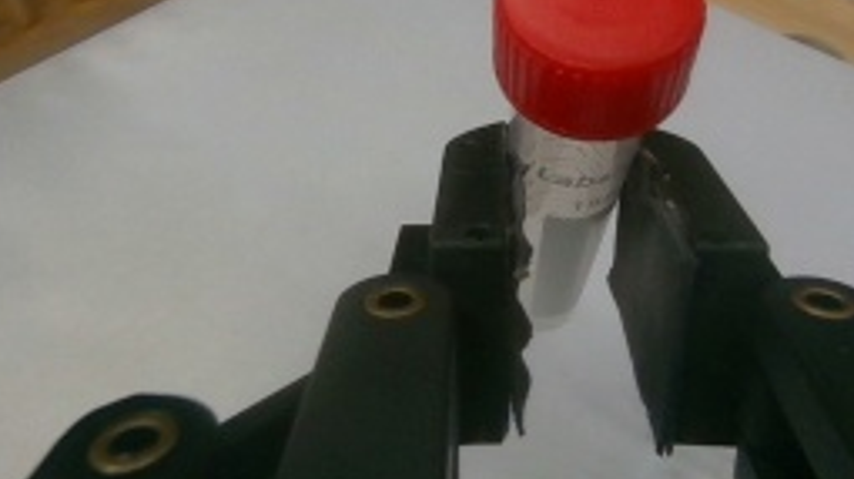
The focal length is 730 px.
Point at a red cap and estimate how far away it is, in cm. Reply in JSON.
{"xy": [601, 8], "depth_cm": 7.3}
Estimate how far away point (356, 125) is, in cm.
34.5
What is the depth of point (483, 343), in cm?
7.8
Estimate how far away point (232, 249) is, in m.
0.296
